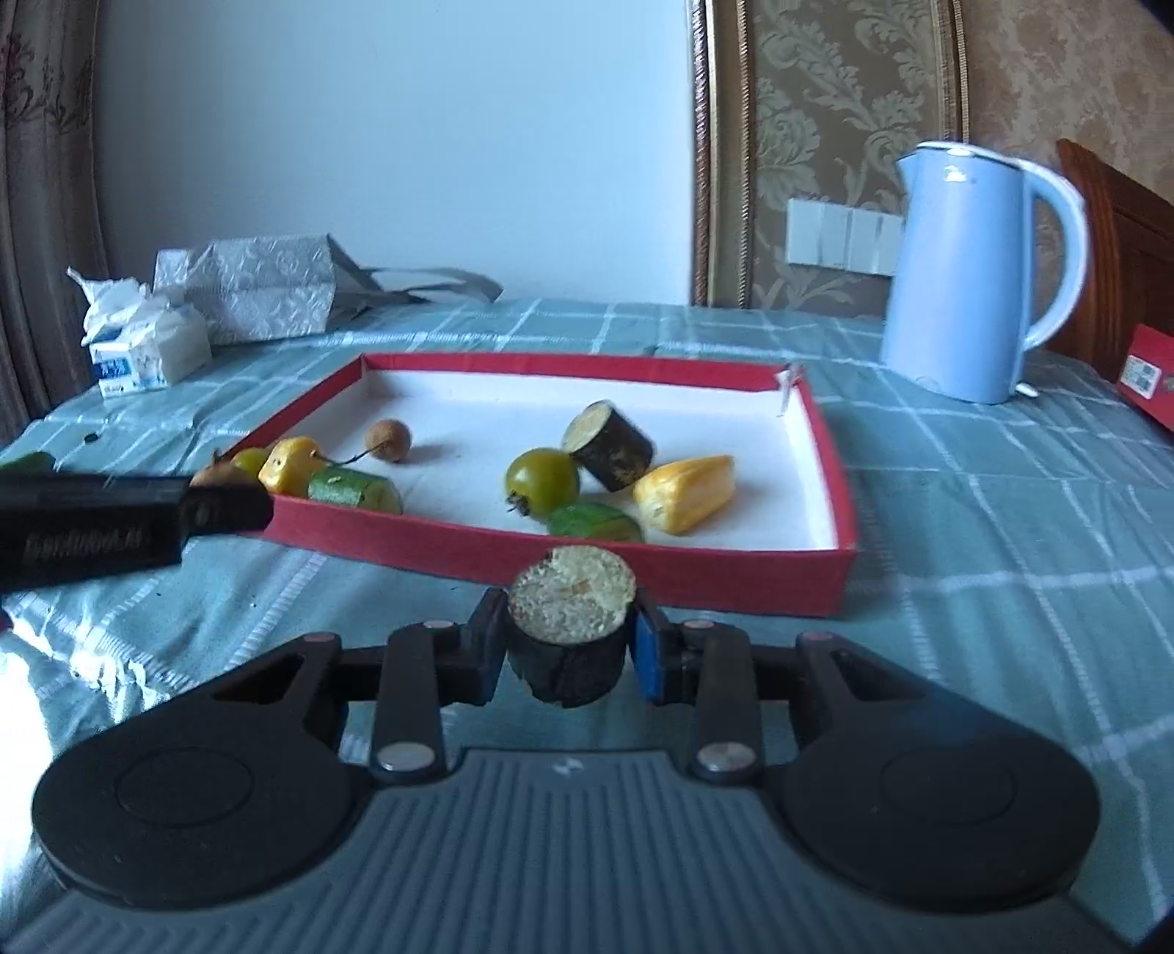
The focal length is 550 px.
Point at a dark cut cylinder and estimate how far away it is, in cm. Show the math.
Position in the image: (601, 439)
Edge pixels: (587, 470), (631, 422)
Apparent size = √((631 − 587)² + (470 − 422)²) = 65 px
Actual size ≈ 3.1 cm
Distance = focal length × actual size ÷ apparent size = 550 × 3.1 ÷ 65 = 26.2 cm
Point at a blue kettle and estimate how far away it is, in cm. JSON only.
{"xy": [960, 329], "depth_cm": 37.8}
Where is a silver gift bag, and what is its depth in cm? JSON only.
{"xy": [258, 289], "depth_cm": 55.2}
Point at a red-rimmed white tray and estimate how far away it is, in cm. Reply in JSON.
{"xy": [503, 392], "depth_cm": 37.6}
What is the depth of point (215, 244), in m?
0.532
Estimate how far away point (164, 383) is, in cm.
46.8
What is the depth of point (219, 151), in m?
0.741
